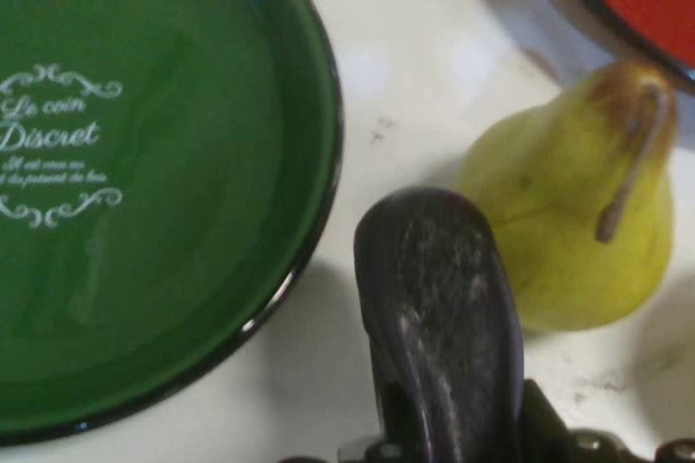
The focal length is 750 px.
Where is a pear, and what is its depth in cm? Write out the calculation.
Pixel: (566, 177)
Edges: (547, 104), (644, 301)
Size in the image = sqrt((644 - 547)**2 + (301 - 104)**2) = 220 px
True size ~ 6.7 cm
Distance = focal length * true size / size in the image = 750 * 6.7 / 220 = 22.8 cm
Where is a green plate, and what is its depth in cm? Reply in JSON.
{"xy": [134, 154], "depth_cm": 27.4}
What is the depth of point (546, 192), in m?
0.219
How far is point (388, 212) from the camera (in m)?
0.182
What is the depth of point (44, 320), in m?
0.252
